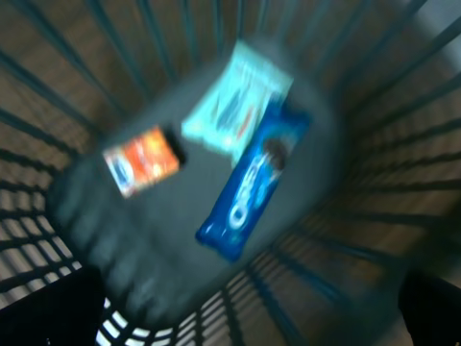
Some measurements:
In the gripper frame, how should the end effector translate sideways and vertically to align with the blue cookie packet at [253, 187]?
It's 0.3 cm right and 10.7 cm down.

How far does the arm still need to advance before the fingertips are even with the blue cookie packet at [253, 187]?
25.6 cm forward.

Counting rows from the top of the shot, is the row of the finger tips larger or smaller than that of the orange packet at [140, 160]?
The row number is larger for the finger tips.

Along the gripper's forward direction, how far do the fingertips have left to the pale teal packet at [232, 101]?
32.3 cm or so.

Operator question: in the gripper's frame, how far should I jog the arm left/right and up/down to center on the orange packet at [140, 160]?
The gripper should go 12.6 cm left and 7.3 cm down.

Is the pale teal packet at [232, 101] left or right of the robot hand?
Left for the pale teal packet at [232, 101].

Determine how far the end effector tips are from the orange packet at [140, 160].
29.5 cm, roughly.

